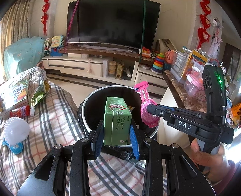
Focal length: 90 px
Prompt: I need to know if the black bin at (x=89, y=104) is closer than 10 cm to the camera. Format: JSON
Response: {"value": false}

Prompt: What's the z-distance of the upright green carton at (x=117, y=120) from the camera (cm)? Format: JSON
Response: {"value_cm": 10.0}

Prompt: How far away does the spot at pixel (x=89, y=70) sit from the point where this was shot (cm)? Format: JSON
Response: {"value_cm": 107.7}

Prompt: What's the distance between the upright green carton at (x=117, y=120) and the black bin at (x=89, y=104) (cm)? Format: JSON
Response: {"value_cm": 15.8}

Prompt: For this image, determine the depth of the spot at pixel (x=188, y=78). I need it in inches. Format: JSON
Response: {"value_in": 16.7}

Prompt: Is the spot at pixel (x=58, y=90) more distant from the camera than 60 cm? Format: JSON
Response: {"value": false}

